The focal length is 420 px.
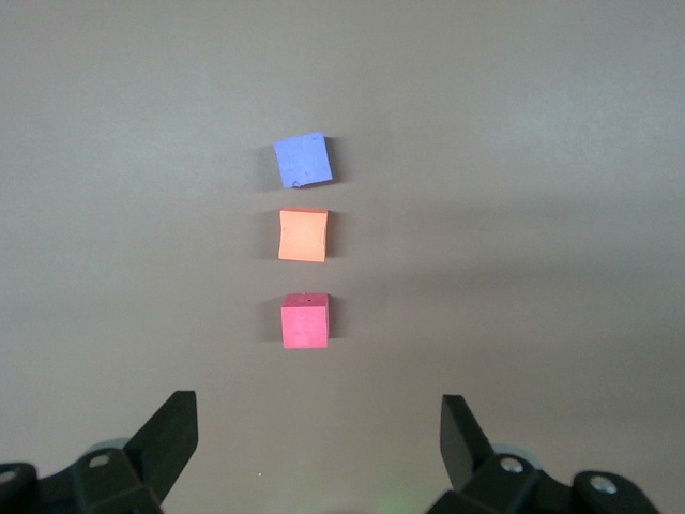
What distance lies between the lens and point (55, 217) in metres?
0.583

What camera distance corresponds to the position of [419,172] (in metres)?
0.576

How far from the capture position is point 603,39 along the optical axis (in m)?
0.544

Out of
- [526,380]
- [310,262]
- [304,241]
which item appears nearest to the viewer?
[304,241]

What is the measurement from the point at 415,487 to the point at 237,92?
66.2 cm

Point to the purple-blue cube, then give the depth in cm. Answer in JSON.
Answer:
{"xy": [304, 160], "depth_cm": 51.6}

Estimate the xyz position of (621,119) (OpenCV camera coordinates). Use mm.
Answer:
(378, -195, 564)

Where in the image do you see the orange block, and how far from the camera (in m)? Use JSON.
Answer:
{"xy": [304, 235], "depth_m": 0.544}

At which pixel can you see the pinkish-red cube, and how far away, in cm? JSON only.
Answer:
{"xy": [305, 321], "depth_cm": 55.7}

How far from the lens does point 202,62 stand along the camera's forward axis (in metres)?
0.545

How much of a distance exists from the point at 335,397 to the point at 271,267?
226mm

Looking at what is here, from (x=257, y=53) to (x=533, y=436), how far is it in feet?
2.304

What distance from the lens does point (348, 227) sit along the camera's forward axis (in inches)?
23.25

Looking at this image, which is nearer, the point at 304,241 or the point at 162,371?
the point at 304,241

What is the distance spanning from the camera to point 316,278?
1.984ft

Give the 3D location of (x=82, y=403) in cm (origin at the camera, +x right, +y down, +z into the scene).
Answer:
(-40.9, 22.0, 63.9)

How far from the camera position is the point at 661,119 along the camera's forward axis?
0.564 m

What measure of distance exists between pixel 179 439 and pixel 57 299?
599mm

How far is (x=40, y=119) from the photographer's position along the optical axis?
55.6cm

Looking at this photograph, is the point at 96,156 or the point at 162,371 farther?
the point at 162,371
